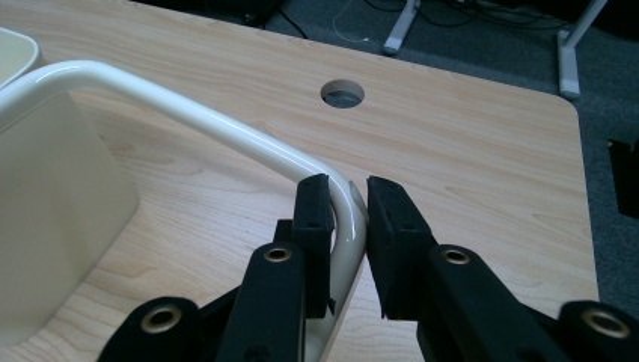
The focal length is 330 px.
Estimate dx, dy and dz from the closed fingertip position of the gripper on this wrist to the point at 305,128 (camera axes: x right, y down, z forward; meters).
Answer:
(-0.022, -0.063, 0.226)

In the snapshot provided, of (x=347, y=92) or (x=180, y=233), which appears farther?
(x=347, y=92)

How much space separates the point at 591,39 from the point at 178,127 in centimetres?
199.1

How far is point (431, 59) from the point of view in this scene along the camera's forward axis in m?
1.43

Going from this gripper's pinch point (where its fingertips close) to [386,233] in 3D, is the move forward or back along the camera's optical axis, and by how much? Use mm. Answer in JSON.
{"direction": "back", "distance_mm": 34}

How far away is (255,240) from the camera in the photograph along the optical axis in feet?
0.88

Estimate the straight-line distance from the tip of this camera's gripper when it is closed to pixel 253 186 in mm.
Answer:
197

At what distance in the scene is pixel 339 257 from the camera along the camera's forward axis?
0.293 ft

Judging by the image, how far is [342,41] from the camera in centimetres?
152.1

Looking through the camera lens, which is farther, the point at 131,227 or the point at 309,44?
the point at 309,44

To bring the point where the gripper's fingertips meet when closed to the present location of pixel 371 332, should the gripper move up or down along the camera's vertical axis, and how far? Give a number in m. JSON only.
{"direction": "down", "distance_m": 0.097}

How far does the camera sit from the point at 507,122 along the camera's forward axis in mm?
345

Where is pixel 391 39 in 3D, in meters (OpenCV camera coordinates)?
(0.328, -0.639, 1.466)

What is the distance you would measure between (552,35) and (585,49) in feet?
0.50

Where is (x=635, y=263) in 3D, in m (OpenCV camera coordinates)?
(0.902, 0.231, 0.926)

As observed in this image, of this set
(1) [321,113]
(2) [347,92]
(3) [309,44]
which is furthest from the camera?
(3) [309,44]

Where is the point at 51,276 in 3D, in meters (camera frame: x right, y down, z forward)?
(-0.181, 0.064, 0.221)

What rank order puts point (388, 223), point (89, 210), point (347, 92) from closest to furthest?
point (388, 223) → point (89, 210) → point (347, 92)

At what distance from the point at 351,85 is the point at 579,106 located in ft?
4.47

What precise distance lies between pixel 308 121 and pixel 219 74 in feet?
0.44

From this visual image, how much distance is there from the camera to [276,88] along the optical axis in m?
0.38

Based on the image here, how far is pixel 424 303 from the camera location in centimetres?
7.5

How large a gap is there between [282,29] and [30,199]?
157.4 cm

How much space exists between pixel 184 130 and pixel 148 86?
0.23 metres

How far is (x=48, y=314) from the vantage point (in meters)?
0.23

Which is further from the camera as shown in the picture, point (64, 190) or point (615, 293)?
point (615, 293)

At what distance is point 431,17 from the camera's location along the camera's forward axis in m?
1.64
